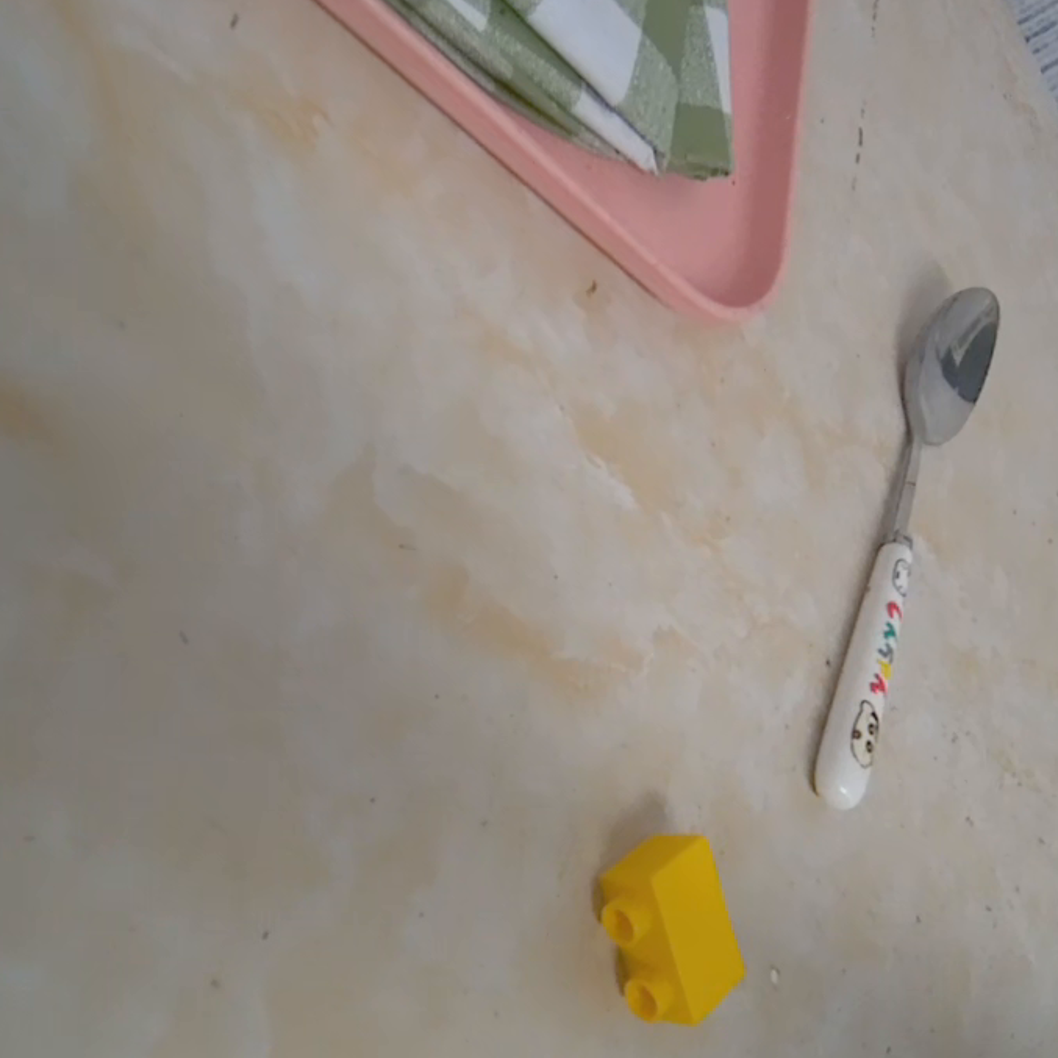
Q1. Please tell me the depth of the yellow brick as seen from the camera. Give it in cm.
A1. 21.3 cm

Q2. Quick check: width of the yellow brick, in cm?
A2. 2.5 cm

